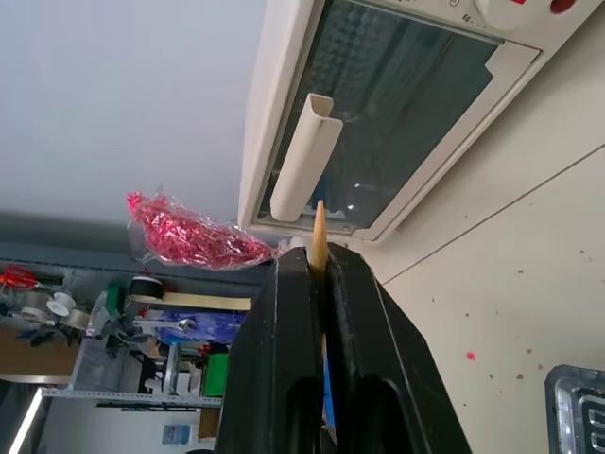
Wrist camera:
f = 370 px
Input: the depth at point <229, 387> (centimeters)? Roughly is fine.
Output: 6 centimeters, roughly.
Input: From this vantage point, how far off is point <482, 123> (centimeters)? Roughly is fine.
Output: Roughly 29 centimeters.
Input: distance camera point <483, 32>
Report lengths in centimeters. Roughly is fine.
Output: 23 centimeters from the camera.
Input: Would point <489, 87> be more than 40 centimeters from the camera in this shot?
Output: nope
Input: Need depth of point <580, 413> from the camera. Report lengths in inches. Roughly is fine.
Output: The depth is 8 inches.
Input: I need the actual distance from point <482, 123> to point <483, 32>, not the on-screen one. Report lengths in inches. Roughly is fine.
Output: Looks like 3 inches.
